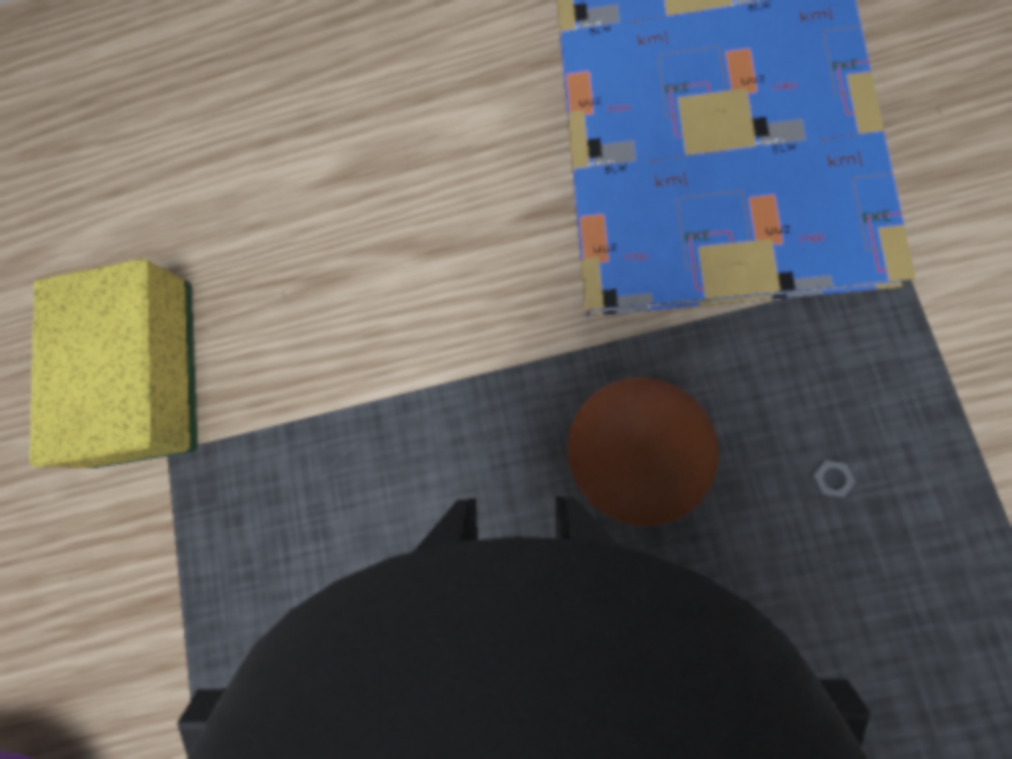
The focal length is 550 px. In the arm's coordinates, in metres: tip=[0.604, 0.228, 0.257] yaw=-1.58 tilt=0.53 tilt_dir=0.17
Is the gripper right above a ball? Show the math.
Ball: at (643, 451)
Going straight down, the gripper lands at: (547, 498)
Gap right in the picture ≈ 0.042 m
Gap up in the picture ≈ 0.020 m
Picture right, in the arm's axes = (cos(yaw), sin(yaw)) = (cos(-1.58), sin(-1.58)) = (-0.009, -1.000)
Picture up, in the arm's axes = (-sin(yaw), cos(yaw)) = (1.000, -0.009)
Move = gap right × picture right + gap up × picture up = 0.042 × (-0.009, -1.000) + 0.020 × (1.000, -0.009) = (0.020, -0.042) m
Target = tip + move = (0.604, 0.228) + (0.020, -0.042) = (0.624, 0.186) m
Length of the move = √(0.020² + (-0.042)²) = 0.047 m
Lined up (within 0.02 m)? 0.047 ≥ 0.02, so no
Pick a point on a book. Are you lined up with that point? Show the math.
Book: at (726, 153)
Going straight down, the gripper lands at: (547, 498)
Gap right in the picture ≈ 0.102 m
Gap up in the picture ≈ 0.180 m
Picture right, in the arm's axes = (cos(yaw), sin(yaw)) = (cos(-1.58), sin(-1.58)) = (-0.009, -1.000)
Picture up, in the arm's axes = (-sin(yaw), cos(yaw)) = (1.000, -0.009)
Move = gap right × picture right + gap up × picture up = 0.102 × (-0.009, -1.000) + 0.180 × (1.000, -0.009) = (0.179, -0.104) m
Target = tip + move = (0.604, 0.228) + (0.179, -0.104) = (0.783, 0.124) m
Length of the move = √(0.179² + (-0.104)²) = 0.207 m
Lined up (within 0.02 m)? 0.207 ≥ 0.02, so no
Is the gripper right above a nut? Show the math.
Nut: at (841, 473)
Going straight down, the gripper lands at: (547, 498)
Gap right in the picture ≈ 0.142 m
Gap up in the picture ≈ 0.010 m
Picture right, in the arm's axes = (cos(yaw), sin(yaw)) = (cos(-1.58), sin(-1.58)) = (-0.009, -1.000)
Picture up, in the arm's axes = (-sin(yaw), cos(yaw)) = (1.000, -0.009)
Move = gap right × picture right + gap up × picture up = 0.142 × (-0.009, -1.000) + 0.010 × (1.000, -0.009) = (0.009, -0.142) m
Target = tip + move = (0.604, 0.228) + (0.009, -0.142) = (0.613, 0.086) m
Length of the move = √(0.009² + (-0.142)²) = 0.142 m
Lined up (within 0.02 m)? 0.142 ≥ 0.02, so no
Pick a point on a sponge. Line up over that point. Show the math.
Sponge: at (113, 366)
Going straight down, the gripper lands at: (547, 498)
Gap right in the picture ≈ -0.221 m
Gap up in the picture ≈ 0.073 m
Picture right, in the arm's axes = (cos(yaw), sin(yaw)) = (cos(-1.58), sin(-1.58)) = (-0.009, -1.000)
Picture up, in the arm's axes = (-sin(yaw), cos(yaw)) = (1.000, -0.009)
Move = gap right × picture right + gap up × picture up = -0.221 × (-0.009, -1.000) + 0.073 × (1.000, -0.009) = (0.075, 0.220) m
Target = tip + move = (0.604, 0.228) + (0.075, 0.220) = (0.679, 0.448) m
Length of the move = √(0.075² + 0.220²) = 0.232 m
Lined up before moving (within 0.02 m)? 0.232 ≥ 0.02, so no
